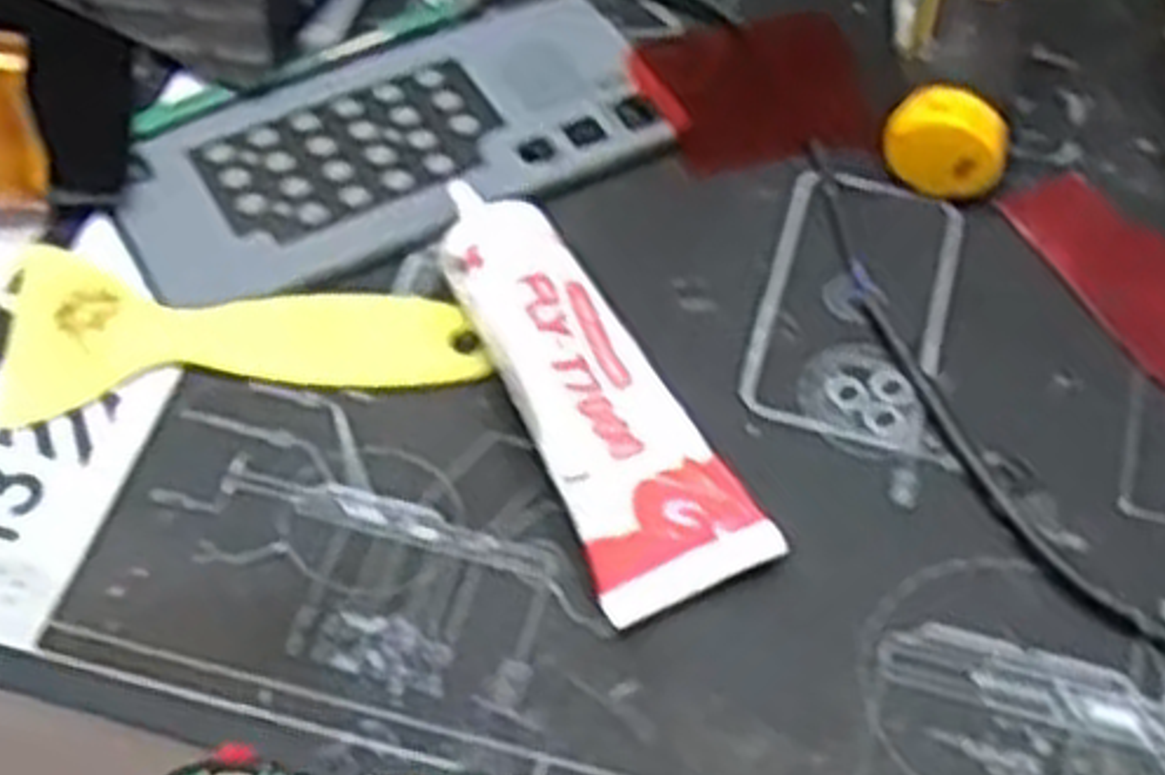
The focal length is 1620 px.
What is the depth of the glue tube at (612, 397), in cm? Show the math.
Endpoints: (462, 180), (668, 612)
Actual size ~ 11.9 cm
Size in pixels = sqrt((668 - 462)**2 + (612 - 180)**2) = 479 px
Depth = focal length * actual size / size in pixels = 1620 * 11.9 / 479 = 40.2 cm
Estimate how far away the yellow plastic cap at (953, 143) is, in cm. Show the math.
Endpoints: (881, 143), (1009, 143)
Actual size ~ 3.6 cm
Size in pixels = 1009 - 881 = 128 px
Depth = focal length * actual size / size in pixels = 1620 * 3.6 / 128 = 45.6 cm
